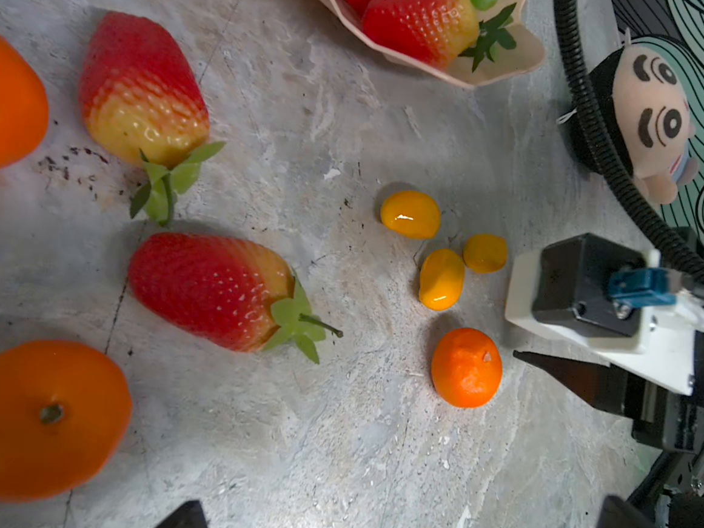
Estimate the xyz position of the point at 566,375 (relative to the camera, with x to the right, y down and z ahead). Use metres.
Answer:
(0.132, 0.064, 0.233)

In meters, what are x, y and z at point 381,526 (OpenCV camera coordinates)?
(0.015, 0.124, 0.199)

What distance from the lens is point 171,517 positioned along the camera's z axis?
0.292ft

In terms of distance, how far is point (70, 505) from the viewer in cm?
14.2

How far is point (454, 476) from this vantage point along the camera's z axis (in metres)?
0.230

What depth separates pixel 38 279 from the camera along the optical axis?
0.495ft

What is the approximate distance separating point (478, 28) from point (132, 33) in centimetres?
16.2

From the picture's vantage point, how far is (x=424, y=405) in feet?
0.747

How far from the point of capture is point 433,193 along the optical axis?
0.872 feet

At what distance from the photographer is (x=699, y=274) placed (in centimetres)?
14.1

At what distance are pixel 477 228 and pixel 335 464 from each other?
17.4cm

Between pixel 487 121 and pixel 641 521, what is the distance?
0.955 ft

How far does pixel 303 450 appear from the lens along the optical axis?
18.6 centimetres

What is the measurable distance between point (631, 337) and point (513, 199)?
0.188 m

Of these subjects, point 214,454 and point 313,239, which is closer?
point 214,454

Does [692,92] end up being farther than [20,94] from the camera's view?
Yes

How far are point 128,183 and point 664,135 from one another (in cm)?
40.0

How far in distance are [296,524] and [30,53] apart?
0.198 m

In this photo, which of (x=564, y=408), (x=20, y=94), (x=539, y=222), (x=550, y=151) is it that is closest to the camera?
(x=20, y=94)

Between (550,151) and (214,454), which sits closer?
(214,454)

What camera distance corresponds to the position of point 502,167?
31.7 centimetres

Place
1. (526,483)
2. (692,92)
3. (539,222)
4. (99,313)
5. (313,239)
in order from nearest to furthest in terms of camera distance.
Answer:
1. (99,313)
2. (313,239)
3. (526,483)
4. (539,222)
5. (692,92)

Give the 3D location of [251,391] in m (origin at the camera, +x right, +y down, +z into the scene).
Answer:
(-0.041, 0.051, 0.180)
